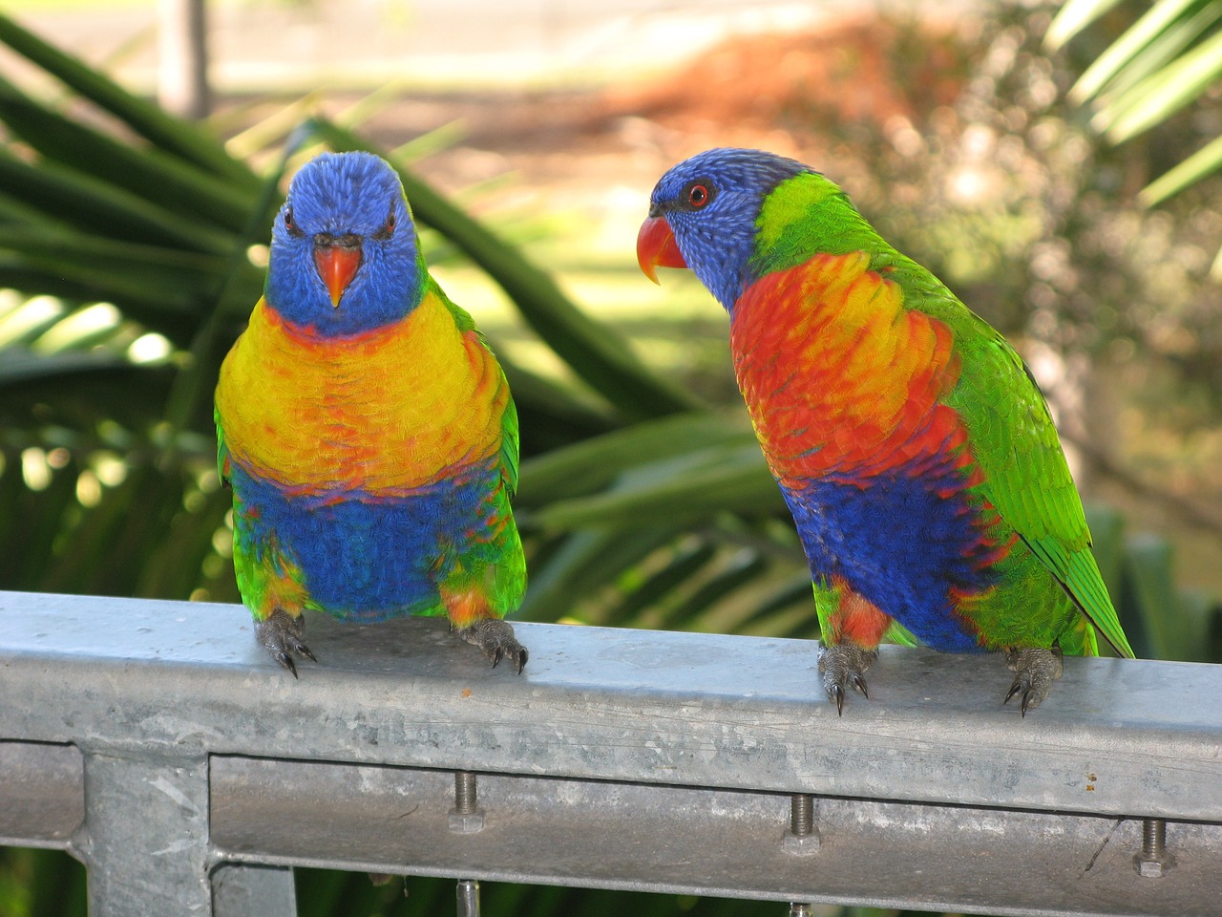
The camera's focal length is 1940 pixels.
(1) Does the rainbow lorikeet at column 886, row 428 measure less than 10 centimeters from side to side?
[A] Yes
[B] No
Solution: [A] Yes
